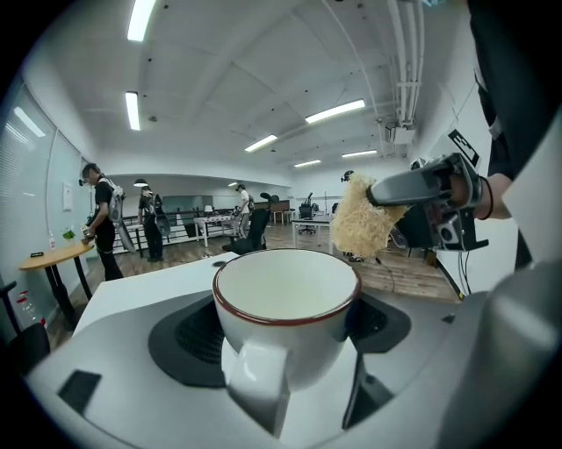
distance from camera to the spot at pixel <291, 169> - 7.17 m
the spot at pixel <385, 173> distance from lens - 4.54 m
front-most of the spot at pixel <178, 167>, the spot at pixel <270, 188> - the spot at pixel <178, 167>
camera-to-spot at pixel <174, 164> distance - 3.24 m
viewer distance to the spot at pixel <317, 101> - 2.60 m
